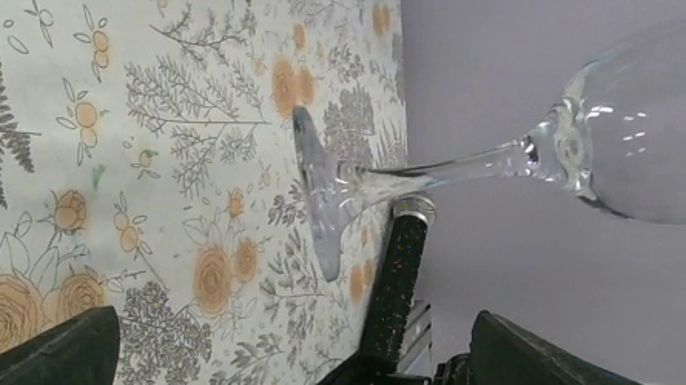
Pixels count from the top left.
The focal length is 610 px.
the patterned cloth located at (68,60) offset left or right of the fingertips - 0.098m left
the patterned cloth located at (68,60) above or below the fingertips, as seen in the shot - above
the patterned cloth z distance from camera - 0.256m
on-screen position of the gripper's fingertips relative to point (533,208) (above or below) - below
